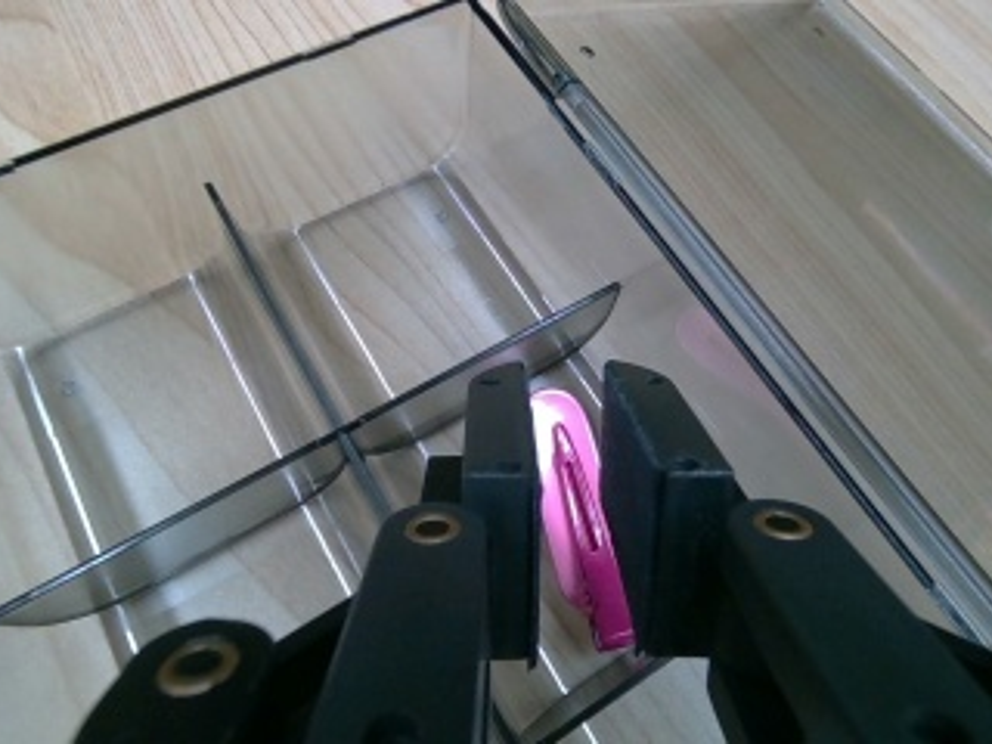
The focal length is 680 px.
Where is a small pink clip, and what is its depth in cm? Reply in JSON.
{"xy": [565, 441], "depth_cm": 13.3}
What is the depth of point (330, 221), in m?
0.161
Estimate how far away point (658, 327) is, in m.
0.153
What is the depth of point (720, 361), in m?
0.152
